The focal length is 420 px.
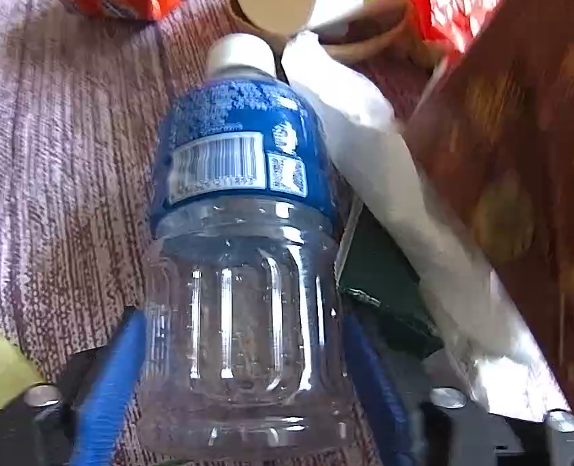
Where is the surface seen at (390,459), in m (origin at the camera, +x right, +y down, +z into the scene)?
(0.021, 0.045, 0.073)

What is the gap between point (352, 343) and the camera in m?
0.107

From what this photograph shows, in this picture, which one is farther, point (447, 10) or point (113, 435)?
point (447, 10)

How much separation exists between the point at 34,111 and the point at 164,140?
0.109 metres

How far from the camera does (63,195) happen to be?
168 mm

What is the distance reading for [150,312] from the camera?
0.112m

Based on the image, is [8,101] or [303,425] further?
[8,101]

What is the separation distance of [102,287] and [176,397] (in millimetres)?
80

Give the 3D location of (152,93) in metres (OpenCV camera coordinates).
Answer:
(-0.068, -0.072, 0.198)

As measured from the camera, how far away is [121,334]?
99mm

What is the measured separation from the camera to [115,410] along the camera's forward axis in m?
0.083

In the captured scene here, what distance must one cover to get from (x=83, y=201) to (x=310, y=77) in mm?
110

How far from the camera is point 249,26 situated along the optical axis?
193 millimetres

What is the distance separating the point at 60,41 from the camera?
20.5 cm

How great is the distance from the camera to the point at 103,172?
0.175 metres

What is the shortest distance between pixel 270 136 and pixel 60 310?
10.8 centimetres

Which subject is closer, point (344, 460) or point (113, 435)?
point (113, 435)

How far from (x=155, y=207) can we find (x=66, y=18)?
185mm

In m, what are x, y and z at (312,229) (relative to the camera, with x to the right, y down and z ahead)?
(0.007, -0.001, 0.118)

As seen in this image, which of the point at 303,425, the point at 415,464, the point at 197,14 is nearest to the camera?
the point at 415,464

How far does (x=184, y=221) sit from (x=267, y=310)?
3.4 centimetres

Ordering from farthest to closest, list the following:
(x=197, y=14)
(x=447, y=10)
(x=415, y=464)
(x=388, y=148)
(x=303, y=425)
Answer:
(x=197, y=14) > (x=447, y=10) > (x=388, y=148) > (x=303, y=425) > (x=415, y=464)

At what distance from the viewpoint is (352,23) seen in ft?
0.662
